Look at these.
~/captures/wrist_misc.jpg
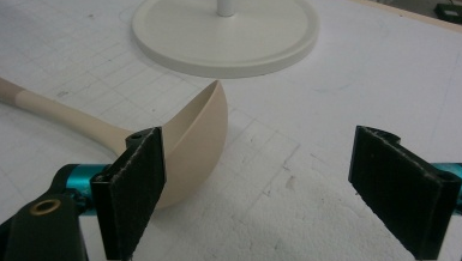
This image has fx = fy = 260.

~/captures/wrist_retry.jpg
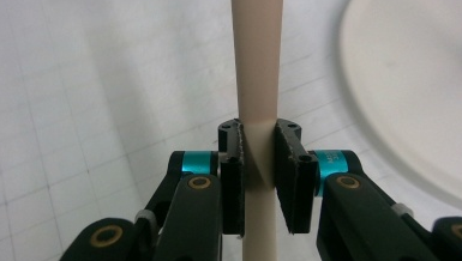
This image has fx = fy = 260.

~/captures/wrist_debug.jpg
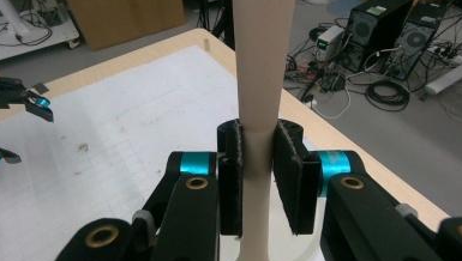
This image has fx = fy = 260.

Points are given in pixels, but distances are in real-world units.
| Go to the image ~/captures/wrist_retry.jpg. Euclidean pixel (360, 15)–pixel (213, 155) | 17.6 centimetres |
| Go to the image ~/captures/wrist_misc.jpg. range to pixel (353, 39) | 28.3 centimetres |
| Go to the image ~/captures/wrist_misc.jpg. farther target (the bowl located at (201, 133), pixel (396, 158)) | the bowl located at (201, 133) |
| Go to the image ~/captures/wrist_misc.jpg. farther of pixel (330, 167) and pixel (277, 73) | pixel (277, 73) |
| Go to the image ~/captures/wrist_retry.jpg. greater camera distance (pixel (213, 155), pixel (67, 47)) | pixel (67, 47) |
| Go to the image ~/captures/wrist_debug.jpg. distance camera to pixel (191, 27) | 206.5 centimetres |
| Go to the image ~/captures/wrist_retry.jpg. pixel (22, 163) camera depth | 15.8 centimetres |
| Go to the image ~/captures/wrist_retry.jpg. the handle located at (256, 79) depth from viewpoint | 8.5 centimetres |
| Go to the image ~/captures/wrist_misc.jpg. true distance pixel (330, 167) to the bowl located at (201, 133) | 10.2 centimetres |
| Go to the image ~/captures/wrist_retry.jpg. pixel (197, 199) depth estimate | 6.1 centimetres |
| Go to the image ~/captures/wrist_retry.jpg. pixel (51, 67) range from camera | 18.1 centimetres |
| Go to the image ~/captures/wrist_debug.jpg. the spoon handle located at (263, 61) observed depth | 8.0 centimetres |
